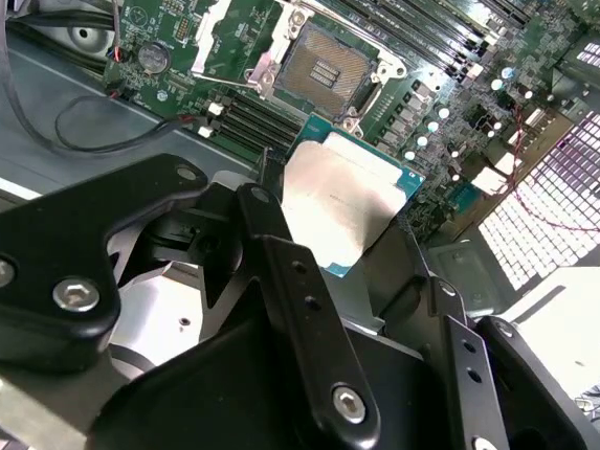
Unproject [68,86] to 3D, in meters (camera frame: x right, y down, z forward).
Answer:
(-0.166, -0.099, 0.293)

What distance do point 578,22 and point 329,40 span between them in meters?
0.17

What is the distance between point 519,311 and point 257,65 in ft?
0.78

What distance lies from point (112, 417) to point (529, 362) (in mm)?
95

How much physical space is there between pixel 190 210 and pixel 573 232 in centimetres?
24.9

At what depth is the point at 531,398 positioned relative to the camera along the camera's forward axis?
9.5cm

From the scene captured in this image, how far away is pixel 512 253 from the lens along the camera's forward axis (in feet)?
0.96

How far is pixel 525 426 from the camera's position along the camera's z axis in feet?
0.30

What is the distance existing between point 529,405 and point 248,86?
0.27 m

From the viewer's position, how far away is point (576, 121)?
28.8 centimetres

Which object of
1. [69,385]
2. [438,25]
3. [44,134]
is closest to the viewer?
[69,385]

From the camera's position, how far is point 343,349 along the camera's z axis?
7.3cm

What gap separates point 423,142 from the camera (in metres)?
0.32

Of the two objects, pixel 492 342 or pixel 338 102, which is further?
pixel 338 102

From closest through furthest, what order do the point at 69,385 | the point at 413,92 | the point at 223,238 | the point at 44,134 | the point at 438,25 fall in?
the point at 69,385
the point at 223,238
the point at 44,134
the point at 438,25
the point at 413,92

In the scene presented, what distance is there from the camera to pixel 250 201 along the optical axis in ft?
0.35

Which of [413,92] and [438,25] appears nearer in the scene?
[438,25]

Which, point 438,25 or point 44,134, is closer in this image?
point 44,134

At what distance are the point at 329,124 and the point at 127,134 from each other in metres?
0.20

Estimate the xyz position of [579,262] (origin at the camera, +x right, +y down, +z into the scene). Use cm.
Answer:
(16.2, 2.2, 23.9)

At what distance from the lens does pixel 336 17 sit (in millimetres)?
282

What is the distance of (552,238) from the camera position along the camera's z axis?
0.27m

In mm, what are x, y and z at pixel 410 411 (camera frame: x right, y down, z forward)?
(21, 35, 77)
